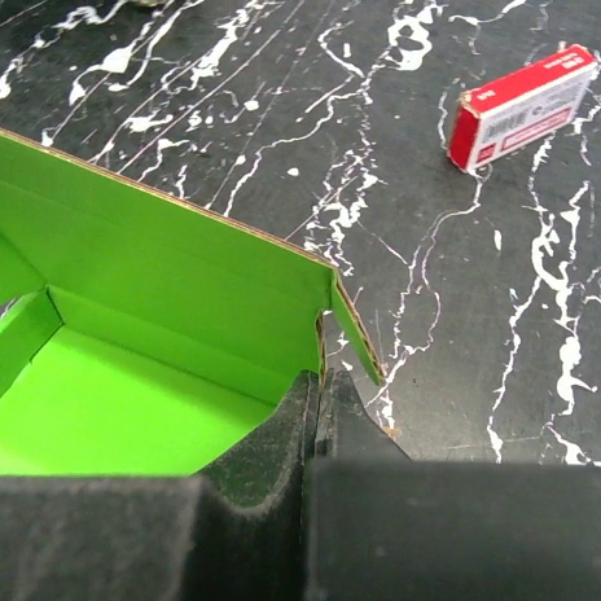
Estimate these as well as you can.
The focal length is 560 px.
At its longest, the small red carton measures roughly 0.075 m.
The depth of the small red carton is 0.251 m.
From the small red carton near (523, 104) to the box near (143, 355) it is 0.197 m.
